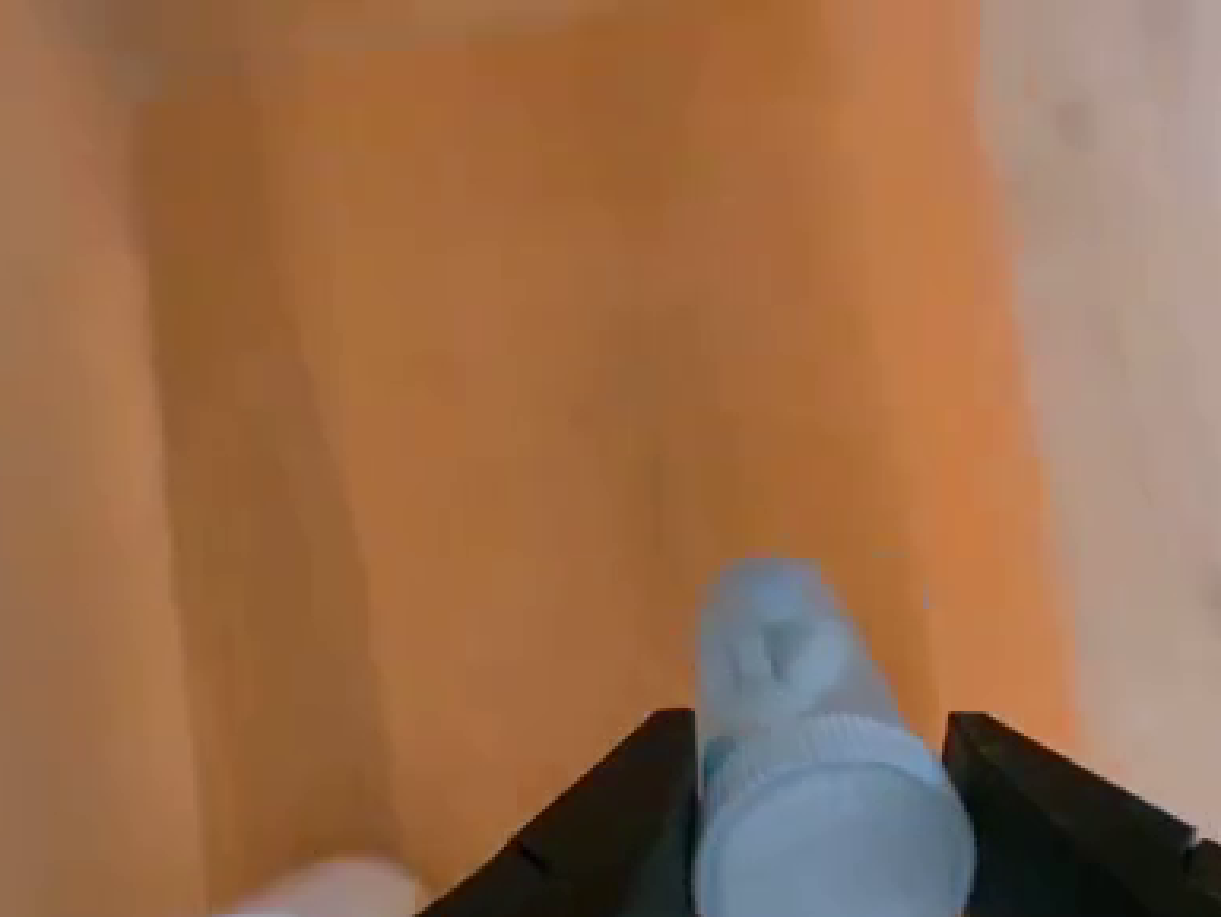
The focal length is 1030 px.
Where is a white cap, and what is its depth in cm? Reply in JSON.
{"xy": [835, 839], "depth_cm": 8.9}
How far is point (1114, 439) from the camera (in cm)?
22.9
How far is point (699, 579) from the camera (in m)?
0.228
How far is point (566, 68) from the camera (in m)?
0.235
